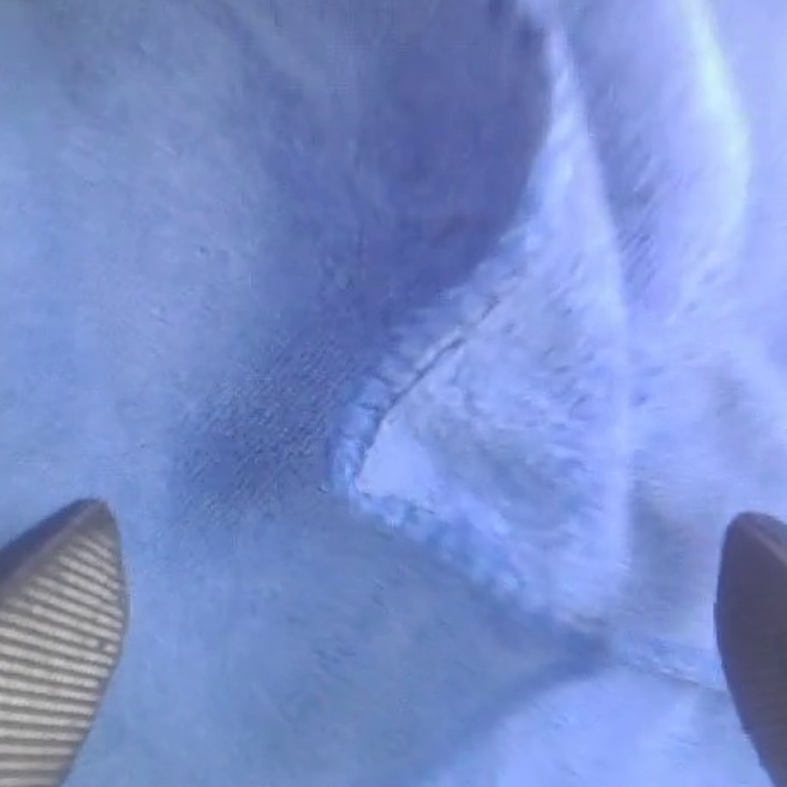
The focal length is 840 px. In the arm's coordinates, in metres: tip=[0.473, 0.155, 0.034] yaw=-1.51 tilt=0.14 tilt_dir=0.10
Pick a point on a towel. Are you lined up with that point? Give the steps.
Towel: pixel (390, 313)
Where the gripper would land: (417, 504)
Gap right in the image ≈ -0.005 m
Gap up in the image ≈ 0.032 m
Image right, in the arm's axes = (cos(yaw), sin(yaw)) = (cos(-1.51), sin(-1.51)) = (0.061, -0.998)
Image up, in the arm's axes = (-sin(yaw), cos(yaw)) = (0.998, 0.061)
Move = gap right × image right + gap up × image up = -0.005 × (0.061, -0.998) + 0.032 × (0.998, 0.061) = (0.032, 0.007) m
New position = tip + move = (0.473, 0.155) + (0.032, 0.007) = (0.505, 0.162) m
Distance to move = √(0.032² + 0.007²) = 0.033 m
Lined up (within 0.02 m)? 0.033 ≥ 0.02, so no
